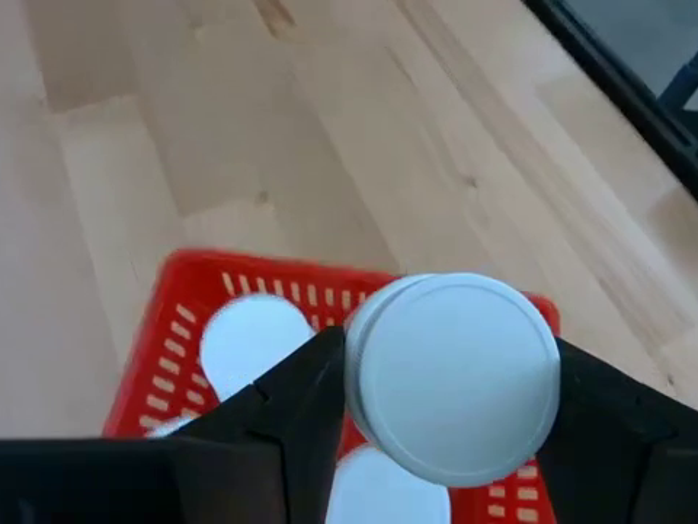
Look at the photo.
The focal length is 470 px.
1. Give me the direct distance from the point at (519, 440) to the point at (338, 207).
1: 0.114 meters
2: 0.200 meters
2
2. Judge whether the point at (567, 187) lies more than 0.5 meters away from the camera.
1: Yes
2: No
2
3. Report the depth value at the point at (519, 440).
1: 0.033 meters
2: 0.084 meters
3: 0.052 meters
2
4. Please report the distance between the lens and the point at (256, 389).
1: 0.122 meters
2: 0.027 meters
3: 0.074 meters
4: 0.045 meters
3
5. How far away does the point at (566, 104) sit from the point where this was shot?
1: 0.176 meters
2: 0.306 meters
2
